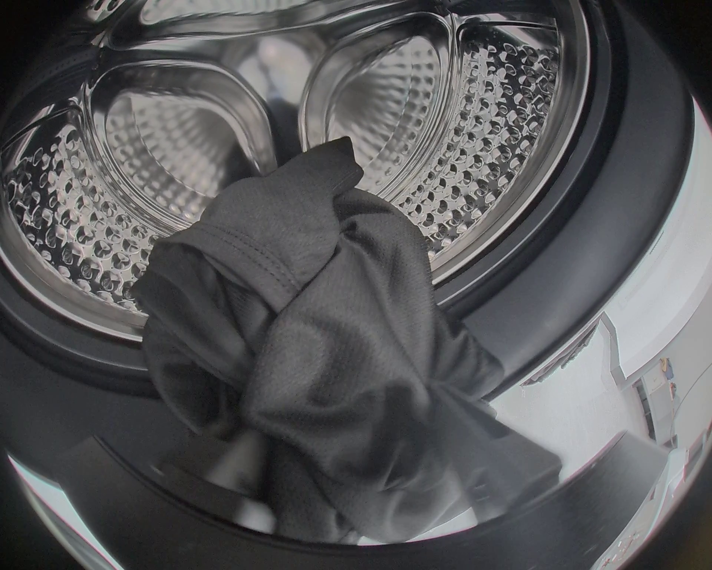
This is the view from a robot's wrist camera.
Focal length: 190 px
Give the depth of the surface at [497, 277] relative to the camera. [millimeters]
101
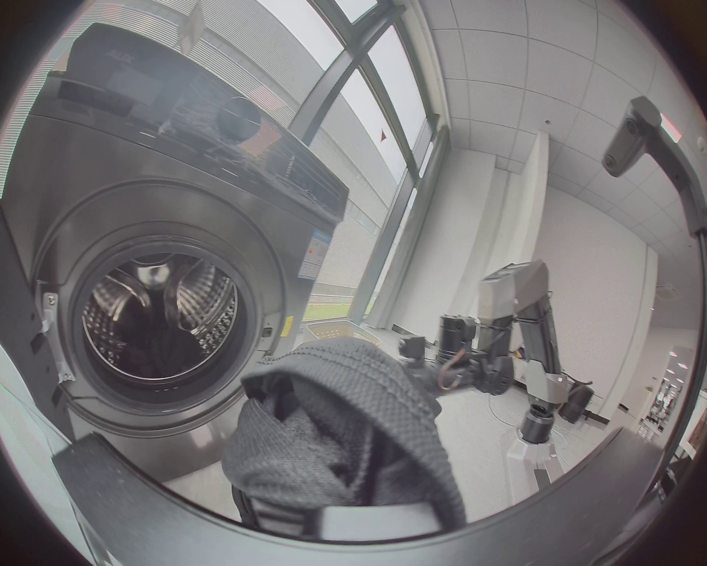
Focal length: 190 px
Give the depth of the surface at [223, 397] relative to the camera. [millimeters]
328
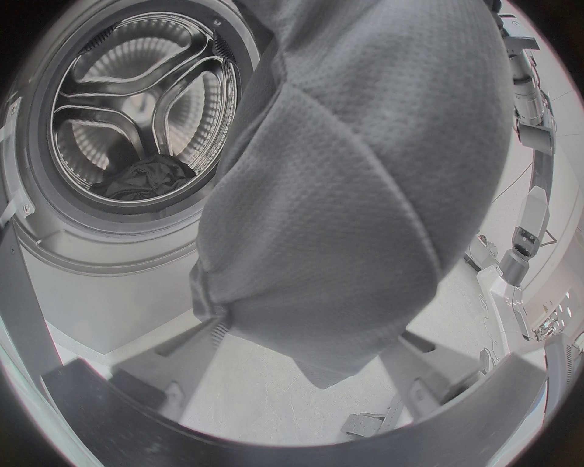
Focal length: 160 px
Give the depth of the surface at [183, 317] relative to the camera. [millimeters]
349
